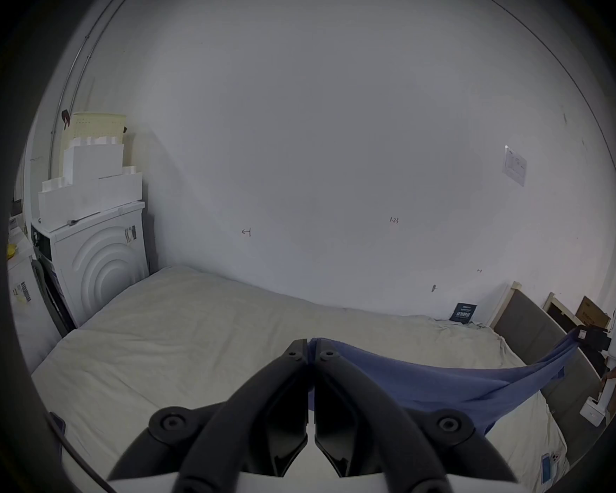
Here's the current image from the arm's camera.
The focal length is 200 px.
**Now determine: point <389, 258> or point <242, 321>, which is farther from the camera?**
I'd go with point <389, 258>.

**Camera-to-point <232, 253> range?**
Somewhere near 96.0 cm.

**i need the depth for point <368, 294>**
Close to 94.3 cm.

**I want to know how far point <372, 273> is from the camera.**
That's 90.7 cm.

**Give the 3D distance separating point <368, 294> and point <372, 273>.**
Estimated: 11.8 cm.

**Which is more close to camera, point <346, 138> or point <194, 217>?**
The nearer one is point <346, 138>.

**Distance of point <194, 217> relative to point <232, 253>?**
About 28.2 cm apart.

